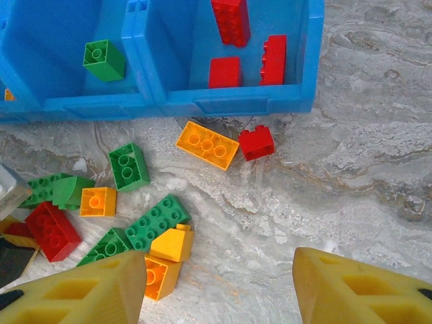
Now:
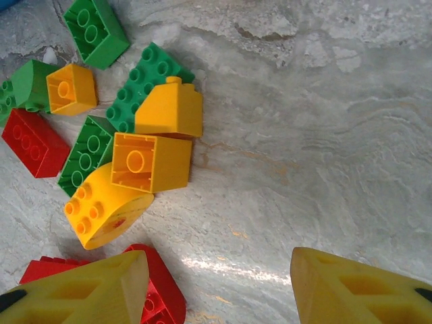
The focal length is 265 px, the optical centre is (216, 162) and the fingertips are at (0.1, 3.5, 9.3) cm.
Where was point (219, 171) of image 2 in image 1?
[196, 285]
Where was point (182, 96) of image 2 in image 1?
[185, 239]
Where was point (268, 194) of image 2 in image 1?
[225, 307]
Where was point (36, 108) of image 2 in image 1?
[65, 207]
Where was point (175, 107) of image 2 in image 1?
[181, 247]
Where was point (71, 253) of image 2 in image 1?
out of view
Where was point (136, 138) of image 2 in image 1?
[152, 262]
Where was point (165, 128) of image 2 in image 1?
[170, 257]
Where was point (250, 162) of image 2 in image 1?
[217, 283]
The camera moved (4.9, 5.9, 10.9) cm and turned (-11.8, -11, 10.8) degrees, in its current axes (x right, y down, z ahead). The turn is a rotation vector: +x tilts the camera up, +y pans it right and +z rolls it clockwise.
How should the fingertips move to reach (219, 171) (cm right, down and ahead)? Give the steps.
Same point in image 1: (196, 285)
Lens distortion: small
Corrected for the turn = (196, 285) rotated by (11.8, 11, -10.8) degrees = (264, 222)
Shift in y = 222 − 171 = 51 px
Pixels from centre = 222 − 162 = 60 px
Depth = (focal length × move down − pixels from centre × move ahead) / shift = (265 × 5.9 − 60 × 10.9) / 51 = (1563.5 − 654) / 51 = 909.5 / 51 = 17.8 cm
Right of the camera = (x − centre x) × depth / focal length = (219 − 216) × 17.8 / 265 = 0.2 cm
Down from the camera = (y − centre y) × depth / focal length = (171 − 162) × 17.8 / 265 = 0.6 cm
Offset = (right, down, depth) − fingertips = (0.2, 0.6, 17.8) − (0.1, 3.5, 9.3) = (0.1, -2.9, 8.5) cm
Between the fingers? no
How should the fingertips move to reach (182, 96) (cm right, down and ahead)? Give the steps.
Same point in image 1: (185, 239)
Lens distortion: small
Corrected for the turn = (185, 239) rotated by (11.8, 11, -10.8) degrees = (246, 182)
Shift in y = 182 − 96 = 86 px
Pixels from centre = 182 − 162 = 20 px
Depth = (focal length × move down − pixels from centre × move ahead) / shift = (265 × 5.9 − 20 × 10.9) / 86 = (1563.5 − 218) / 86 = 1345.5 / 86 = 15.6 cm
Right of the camera = (x − centre x) × depth / focal length = (182 − 216) × 15.6 / 265 = -2.0 cm
Down from the camera = (y − centre y) × depth / focal length = (96 − 162) × 15.6 / 265 = -3.9 cm
Offset = (right, down, depth) − fingertips = (-2.0, -3.9, 15.6) − (0.1, 3.5, 9.3) = (-2.1, -7.4, 6.3) cm
Between the fingers? no
